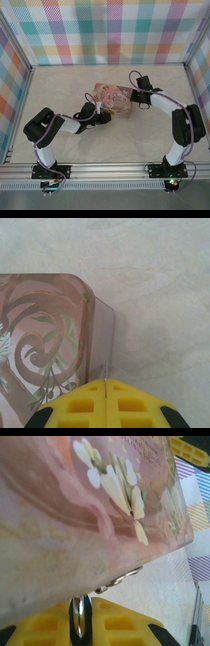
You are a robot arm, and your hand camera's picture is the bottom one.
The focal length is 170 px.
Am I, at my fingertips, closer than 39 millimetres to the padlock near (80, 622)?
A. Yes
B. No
A
